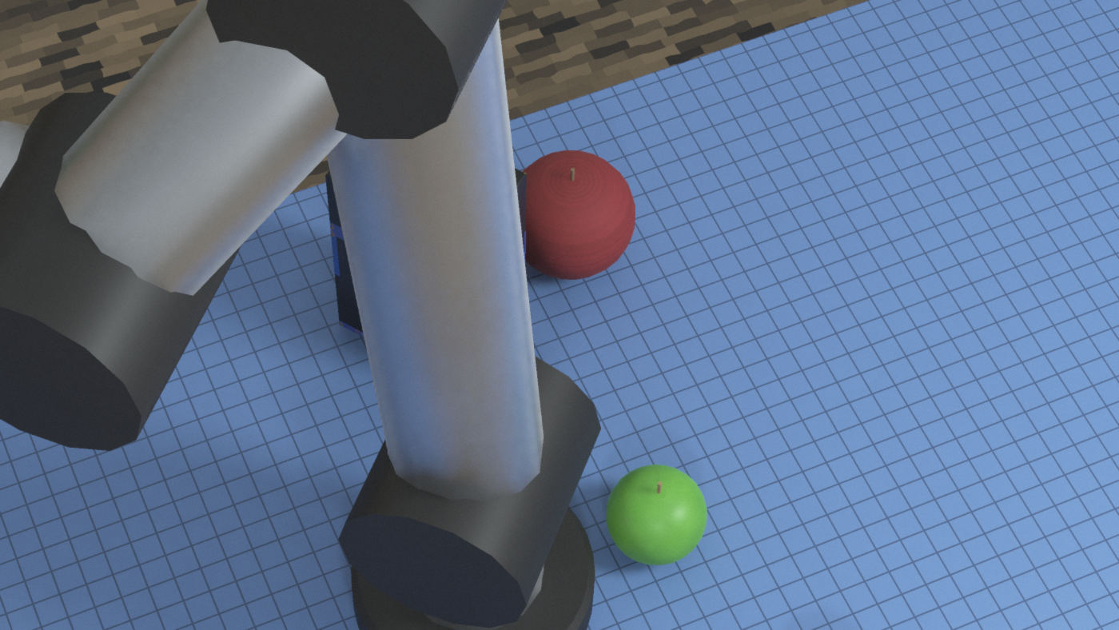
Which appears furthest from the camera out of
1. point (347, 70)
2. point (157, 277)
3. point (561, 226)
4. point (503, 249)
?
point (561, 226)

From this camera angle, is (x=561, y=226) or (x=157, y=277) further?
(x=561, y=226)

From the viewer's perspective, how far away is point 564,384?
53.45 inches

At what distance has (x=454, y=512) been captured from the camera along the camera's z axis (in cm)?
130.1

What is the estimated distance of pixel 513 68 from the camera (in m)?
2.892

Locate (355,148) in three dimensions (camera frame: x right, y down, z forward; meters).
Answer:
(-0.088, -0.072, 1.075)

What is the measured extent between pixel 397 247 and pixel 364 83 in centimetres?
13.8

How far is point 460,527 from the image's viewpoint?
51.10 inches

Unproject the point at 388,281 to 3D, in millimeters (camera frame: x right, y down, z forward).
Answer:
(-79, -16, 1153)

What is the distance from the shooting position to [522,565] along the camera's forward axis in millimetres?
1317

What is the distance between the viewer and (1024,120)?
1690mm

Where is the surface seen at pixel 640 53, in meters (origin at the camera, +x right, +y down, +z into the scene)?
(0.094, -0.304, 2.909)

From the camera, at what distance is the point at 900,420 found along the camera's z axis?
5.108 feet

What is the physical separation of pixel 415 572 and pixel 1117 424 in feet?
1.573

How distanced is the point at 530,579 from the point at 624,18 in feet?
5.519

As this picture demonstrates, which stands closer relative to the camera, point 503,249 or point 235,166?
point 235,166

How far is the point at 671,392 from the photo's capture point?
1.565m

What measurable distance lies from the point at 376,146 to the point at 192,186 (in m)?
0.082

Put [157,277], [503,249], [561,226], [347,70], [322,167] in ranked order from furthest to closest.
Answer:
[322,167] → [561,226] → [503,249] → [157,277] → [347,70]

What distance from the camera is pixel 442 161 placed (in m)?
1.078

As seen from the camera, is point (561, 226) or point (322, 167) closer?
point (561, 226)

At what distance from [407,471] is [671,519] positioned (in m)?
0.214

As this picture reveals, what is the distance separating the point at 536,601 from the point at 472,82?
0.472 meters
